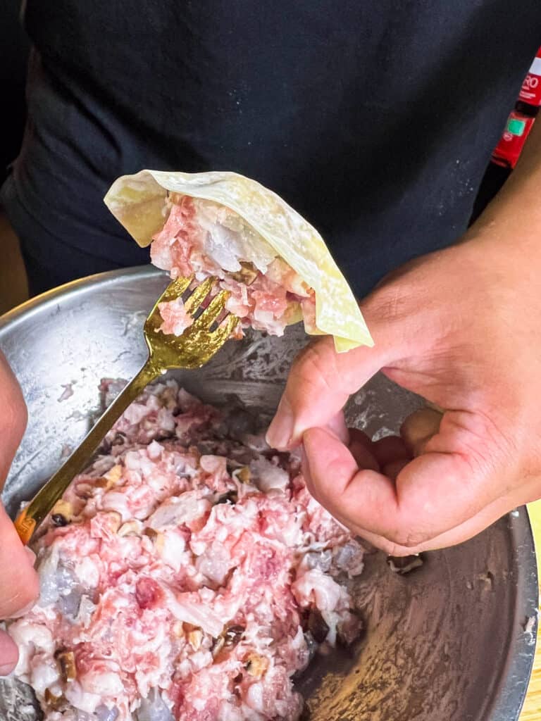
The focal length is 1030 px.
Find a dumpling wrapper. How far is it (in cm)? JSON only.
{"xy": [264, 220], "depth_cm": 29.2}
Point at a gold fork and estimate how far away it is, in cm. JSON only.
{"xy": [153, 368], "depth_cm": 36.7}
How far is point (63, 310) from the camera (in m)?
0.38
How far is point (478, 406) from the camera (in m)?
0.30
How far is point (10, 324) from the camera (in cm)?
36.4
